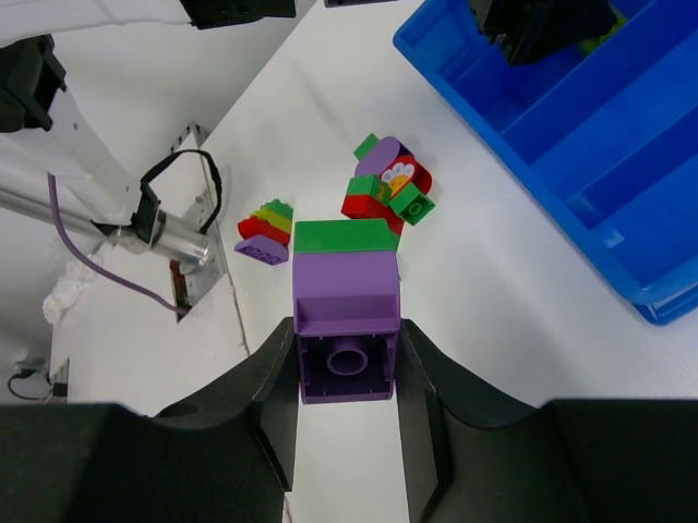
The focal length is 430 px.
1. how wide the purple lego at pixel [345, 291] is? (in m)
0.031
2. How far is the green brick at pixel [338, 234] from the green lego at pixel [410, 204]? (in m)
0.300
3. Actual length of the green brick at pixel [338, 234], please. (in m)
0.031
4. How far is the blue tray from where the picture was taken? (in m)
0.346
